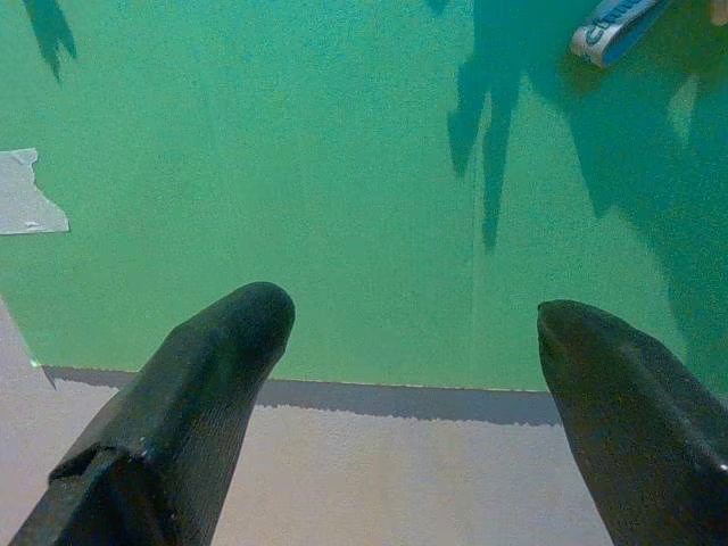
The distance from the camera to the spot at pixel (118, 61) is 20.0 centimetres.
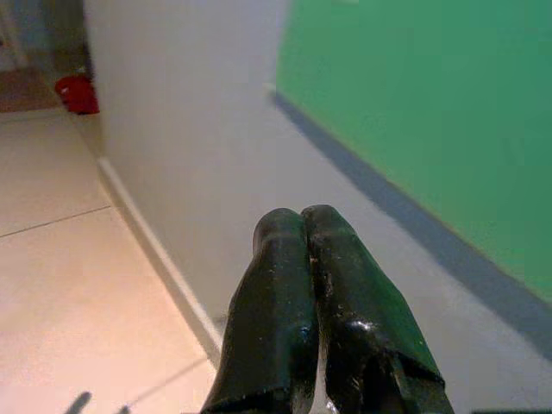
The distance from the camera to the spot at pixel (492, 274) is 23.7 centimetres.
